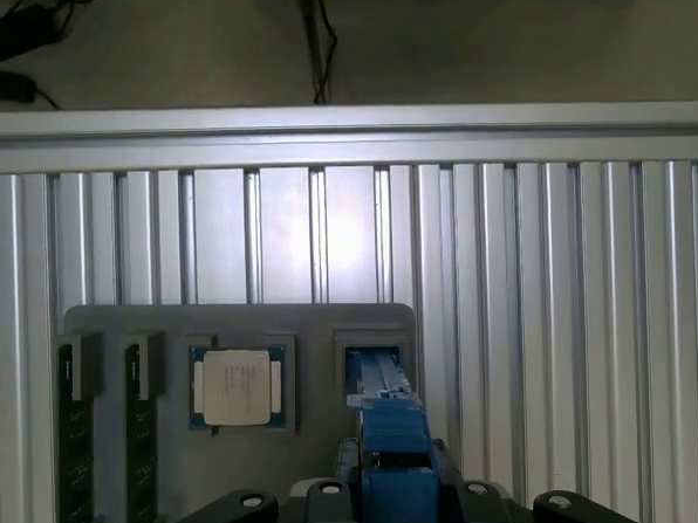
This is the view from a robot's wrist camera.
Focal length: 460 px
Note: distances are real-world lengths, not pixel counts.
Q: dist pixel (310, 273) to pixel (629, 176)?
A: I'd say 213 mm.
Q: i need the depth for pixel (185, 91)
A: 1123 mm from the camera.
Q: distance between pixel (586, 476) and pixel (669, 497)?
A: Approximately 55 mm.
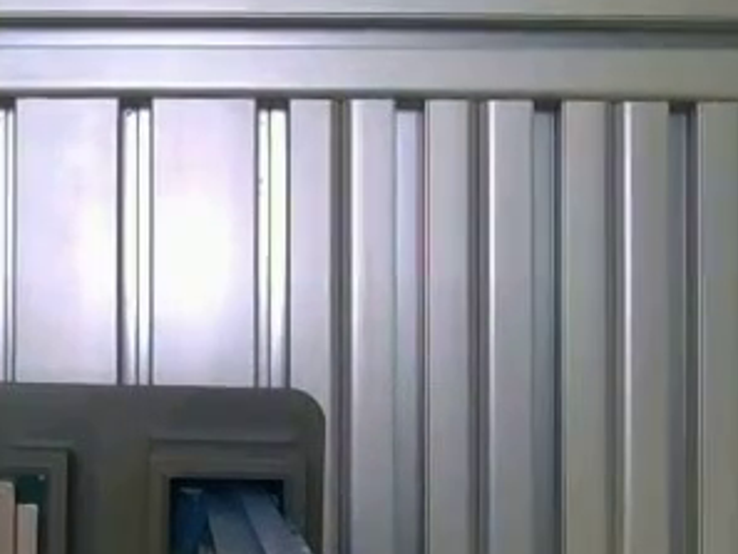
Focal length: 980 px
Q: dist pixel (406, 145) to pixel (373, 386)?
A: I'd say 71 mm.
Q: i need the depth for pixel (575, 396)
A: 295 mm from the camera.
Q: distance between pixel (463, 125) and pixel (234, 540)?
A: Approximately 155 mm.
